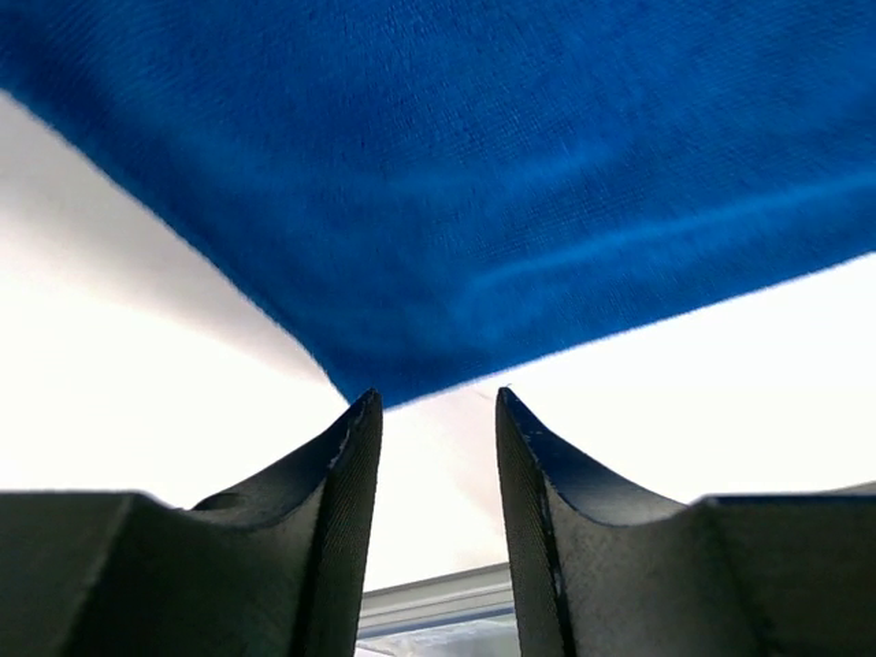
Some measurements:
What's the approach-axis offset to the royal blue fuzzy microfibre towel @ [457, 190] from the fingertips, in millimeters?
22 mm
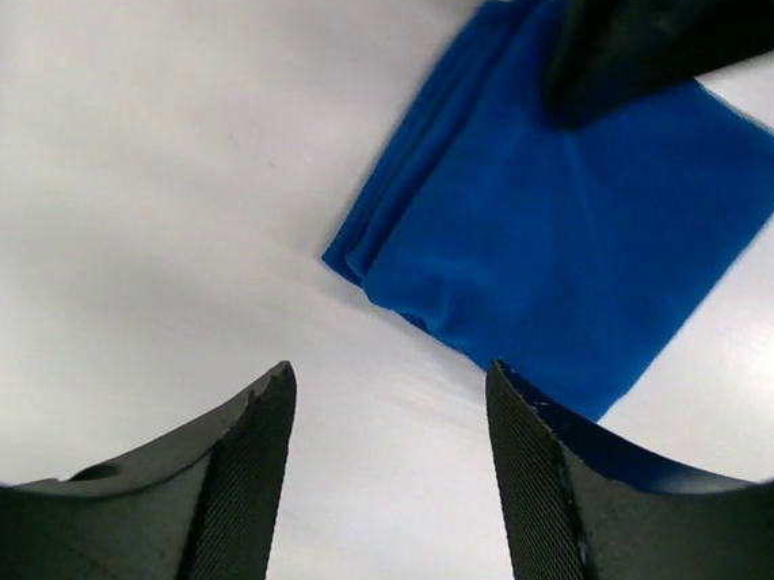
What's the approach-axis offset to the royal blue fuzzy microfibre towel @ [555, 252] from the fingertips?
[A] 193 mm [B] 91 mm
B
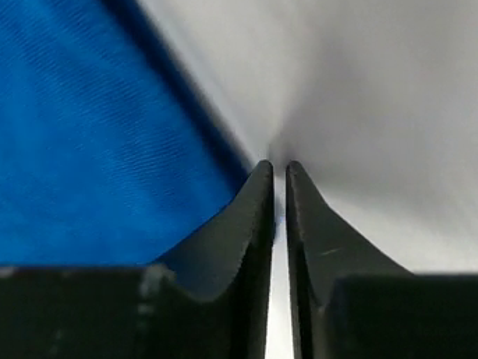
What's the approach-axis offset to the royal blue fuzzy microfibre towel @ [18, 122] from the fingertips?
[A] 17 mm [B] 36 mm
B
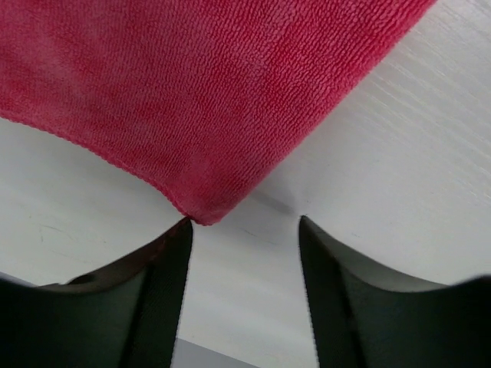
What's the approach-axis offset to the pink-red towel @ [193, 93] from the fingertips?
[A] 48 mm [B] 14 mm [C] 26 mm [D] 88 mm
B
